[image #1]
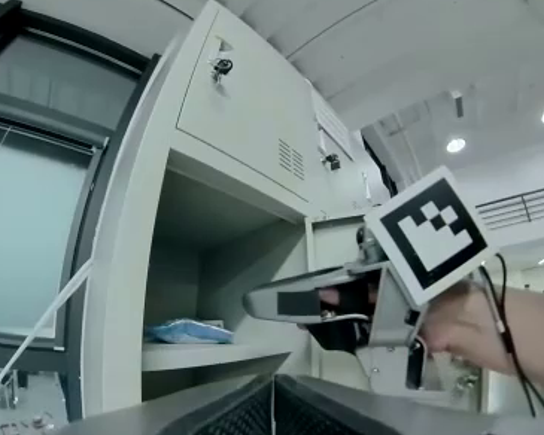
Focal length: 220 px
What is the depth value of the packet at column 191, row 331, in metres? about 0.278 m
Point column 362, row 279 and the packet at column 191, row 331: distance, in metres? about 0.249 m
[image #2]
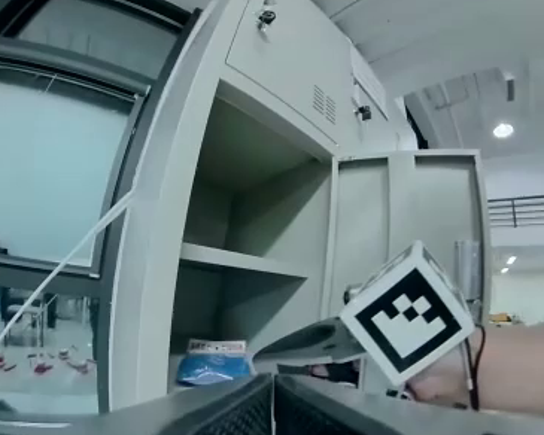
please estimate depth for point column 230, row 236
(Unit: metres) about 0.688 m
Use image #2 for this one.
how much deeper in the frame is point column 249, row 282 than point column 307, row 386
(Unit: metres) about 0.472 m
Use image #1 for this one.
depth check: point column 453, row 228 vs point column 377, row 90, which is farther point column 377, row 90
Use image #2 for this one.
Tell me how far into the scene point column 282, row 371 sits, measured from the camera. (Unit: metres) about 0.169 m
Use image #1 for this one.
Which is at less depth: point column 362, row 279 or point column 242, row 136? point column 362, row 279
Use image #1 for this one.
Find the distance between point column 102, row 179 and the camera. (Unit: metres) about 0.764 m
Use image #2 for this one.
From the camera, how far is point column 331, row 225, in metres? about 0.384 m
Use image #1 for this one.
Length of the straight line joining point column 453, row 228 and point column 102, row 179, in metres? about 1.015 m
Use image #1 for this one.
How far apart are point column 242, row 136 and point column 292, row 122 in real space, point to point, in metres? about 0.182 m
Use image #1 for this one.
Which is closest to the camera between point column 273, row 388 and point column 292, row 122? point column 273, row 388
